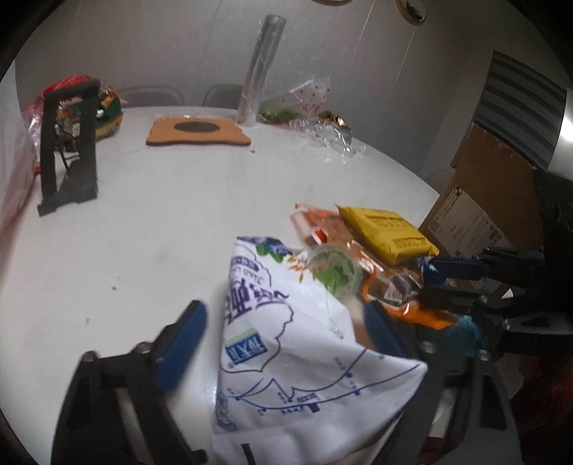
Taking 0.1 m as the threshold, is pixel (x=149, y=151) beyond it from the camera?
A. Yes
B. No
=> A. Yes
